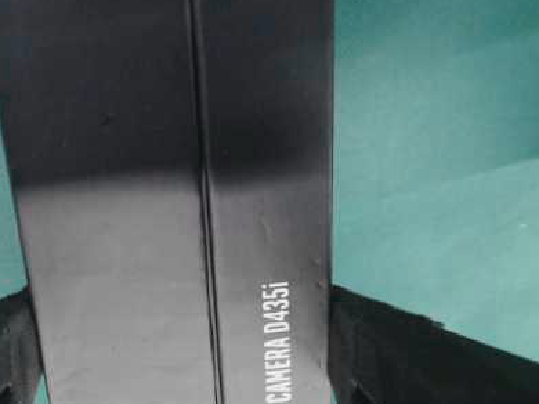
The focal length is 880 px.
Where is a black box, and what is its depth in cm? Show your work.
Pixel: (161, 364)
Opposite edges: (25, 262), (331, 262)
Apparent size = 331 - 25 = 306 px
Physical size: about 5.0 cm
Distance = focal length * physical size / apparent size = 880 * 5.0 / 306 = 14.4 cm
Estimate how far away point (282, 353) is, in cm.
15.2
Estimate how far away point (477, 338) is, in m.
0.288
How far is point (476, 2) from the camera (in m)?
0.235
